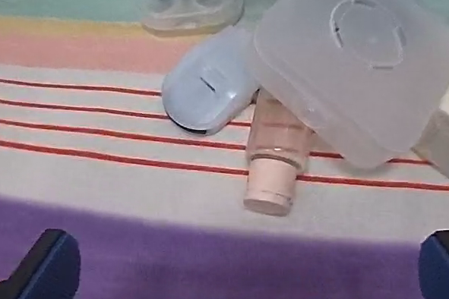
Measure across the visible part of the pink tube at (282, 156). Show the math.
Physical size ≈ 2.6 cm
Endpoints: (246, 149), (306, 162)
Size in pixels = √((306 - 246)² + (162 - 149)²) = 61 px
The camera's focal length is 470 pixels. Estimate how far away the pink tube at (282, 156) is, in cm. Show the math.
Depth = focal length · physical size / size in pixels = 470 · 2.6 / 61 = 20.0 cm
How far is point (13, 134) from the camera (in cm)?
22.2
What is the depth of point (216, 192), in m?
0.206
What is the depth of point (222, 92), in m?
0.218
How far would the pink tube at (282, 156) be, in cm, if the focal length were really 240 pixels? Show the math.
Depth = focal length · physical size / size in pixels = 240 · 2.6 / 61 = 10.2 cm
